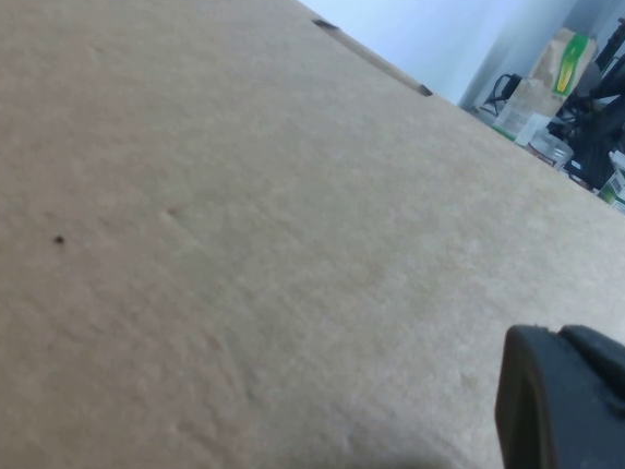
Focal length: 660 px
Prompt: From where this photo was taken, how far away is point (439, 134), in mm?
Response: 282 millimeters.

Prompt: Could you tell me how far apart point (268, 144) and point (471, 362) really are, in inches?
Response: 3.8 inches.

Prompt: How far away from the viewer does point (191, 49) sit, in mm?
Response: 254 millimeters.

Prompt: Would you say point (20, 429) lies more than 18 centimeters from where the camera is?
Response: No.

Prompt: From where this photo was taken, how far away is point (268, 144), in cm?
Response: 22.1 centimeters.

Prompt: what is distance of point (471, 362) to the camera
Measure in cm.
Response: 17.1 centimeters.

